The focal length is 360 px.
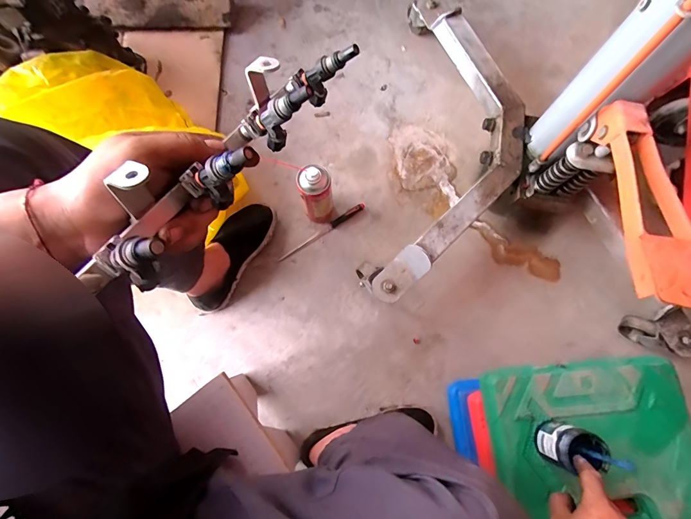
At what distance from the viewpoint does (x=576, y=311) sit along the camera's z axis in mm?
771

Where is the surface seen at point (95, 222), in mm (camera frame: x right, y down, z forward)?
(-169, -25, 242)

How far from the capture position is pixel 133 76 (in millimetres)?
711

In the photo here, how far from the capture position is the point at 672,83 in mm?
857

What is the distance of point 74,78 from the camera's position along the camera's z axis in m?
0.631

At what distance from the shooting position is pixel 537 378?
1.807 ft

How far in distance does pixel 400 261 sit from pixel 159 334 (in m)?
0.524

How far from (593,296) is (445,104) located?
564 mm

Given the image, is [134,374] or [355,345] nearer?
[134,374]

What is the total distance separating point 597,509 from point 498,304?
45.0 cm

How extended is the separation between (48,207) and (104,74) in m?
0.593

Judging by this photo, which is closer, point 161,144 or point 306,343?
point 161,144

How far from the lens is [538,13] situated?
3.216 ft

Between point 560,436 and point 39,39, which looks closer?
point 560,436

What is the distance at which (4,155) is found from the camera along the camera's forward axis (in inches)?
11.45

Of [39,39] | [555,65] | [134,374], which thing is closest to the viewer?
[134,374]

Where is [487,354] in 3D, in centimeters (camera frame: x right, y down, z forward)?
(30.2, 20.2, 75.6)

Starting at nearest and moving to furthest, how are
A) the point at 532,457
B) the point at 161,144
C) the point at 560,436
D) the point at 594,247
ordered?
the point at 161,144, the point at 560,436, the point at 532,457, the point at 594,247

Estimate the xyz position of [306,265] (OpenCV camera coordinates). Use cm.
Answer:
(-8.7, 1.3, 78.9)

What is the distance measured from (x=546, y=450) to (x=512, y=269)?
40.3 cm

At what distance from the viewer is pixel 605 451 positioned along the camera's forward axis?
1.511ft

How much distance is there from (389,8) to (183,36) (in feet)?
1.734

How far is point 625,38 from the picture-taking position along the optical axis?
18.79 inches
